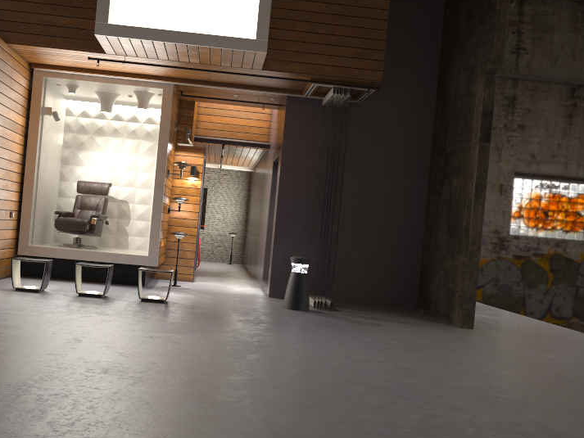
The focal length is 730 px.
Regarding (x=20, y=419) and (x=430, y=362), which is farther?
(x=430, y=362)

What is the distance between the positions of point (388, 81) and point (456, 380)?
6463 mm

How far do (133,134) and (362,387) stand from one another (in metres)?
8.31

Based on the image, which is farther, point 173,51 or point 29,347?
point 173,51

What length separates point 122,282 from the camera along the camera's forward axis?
34.9ft

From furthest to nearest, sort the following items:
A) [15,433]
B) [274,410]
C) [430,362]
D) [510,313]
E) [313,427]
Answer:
[510,313]
[430,362]
[274,410]
[313,427]
[15,433]

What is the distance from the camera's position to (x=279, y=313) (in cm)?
887

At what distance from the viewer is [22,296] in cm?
806

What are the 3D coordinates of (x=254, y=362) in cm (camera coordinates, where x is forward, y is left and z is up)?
(543, 28, -108)

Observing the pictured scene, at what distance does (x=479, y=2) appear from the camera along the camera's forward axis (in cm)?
961

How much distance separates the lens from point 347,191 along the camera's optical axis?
1098 centimetres

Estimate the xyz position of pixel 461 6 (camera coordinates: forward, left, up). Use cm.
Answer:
(1034, -237, 297)

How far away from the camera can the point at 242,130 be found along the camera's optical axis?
1380 cm

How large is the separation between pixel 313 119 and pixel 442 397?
670 centimetres

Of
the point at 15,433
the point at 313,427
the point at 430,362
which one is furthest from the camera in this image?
the point at 430,362

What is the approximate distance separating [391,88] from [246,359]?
6.61m

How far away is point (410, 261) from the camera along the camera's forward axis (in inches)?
436

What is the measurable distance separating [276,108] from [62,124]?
3.57 metres

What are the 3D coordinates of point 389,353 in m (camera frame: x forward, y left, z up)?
(6.51, -0.87, -1.20)

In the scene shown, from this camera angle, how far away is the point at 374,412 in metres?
4.22

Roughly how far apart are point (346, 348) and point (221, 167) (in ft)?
40.7

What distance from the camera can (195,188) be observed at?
12.3m

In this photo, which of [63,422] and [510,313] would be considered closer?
[63,422]
